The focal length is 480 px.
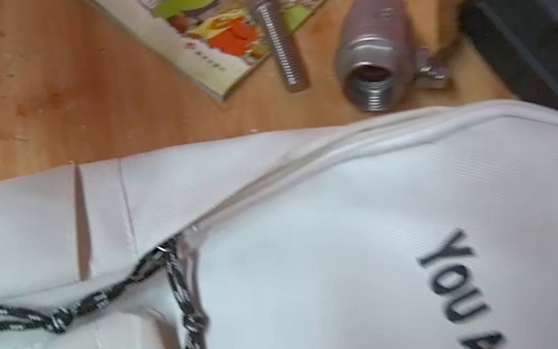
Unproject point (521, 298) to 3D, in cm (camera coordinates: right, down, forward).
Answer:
(10.0, 4.8, 19.7)

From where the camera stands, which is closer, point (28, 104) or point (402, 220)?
point (402, 220)

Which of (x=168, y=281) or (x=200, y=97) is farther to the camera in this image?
(x=200, y=97)

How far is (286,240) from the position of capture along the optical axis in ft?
0.720

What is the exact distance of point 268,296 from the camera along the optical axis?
21.2 centimetres

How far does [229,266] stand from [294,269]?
1.18 inches

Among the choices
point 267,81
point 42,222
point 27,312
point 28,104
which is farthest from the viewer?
point 267,81

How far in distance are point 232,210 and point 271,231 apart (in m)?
0.020

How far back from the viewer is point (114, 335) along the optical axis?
19.1 centimetres

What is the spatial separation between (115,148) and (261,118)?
0.085 m

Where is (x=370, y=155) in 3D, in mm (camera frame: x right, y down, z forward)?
(40, -8, 209)

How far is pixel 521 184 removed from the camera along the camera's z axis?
202 mm

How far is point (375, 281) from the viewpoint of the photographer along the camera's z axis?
0.209m

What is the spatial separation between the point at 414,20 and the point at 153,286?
0.256 metres

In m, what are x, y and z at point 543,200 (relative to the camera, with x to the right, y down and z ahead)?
(0.110, 0.011, 0.199)

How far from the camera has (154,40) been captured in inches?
11.83

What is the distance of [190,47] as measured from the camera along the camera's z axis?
30.2 centimetres

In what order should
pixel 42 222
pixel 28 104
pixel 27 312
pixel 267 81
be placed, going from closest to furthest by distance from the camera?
pixel 27 312
pixel 42 222
pixel 28 104
pixel 267 81

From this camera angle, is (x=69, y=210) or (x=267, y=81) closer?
(x=69, y=210)

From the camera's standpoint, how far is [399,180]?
8.35 inches

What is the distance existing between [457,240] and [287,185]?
3.06 inches

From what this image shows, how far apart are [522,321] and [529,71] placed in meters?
0.164

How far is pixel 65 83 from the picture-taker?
0.279 meters
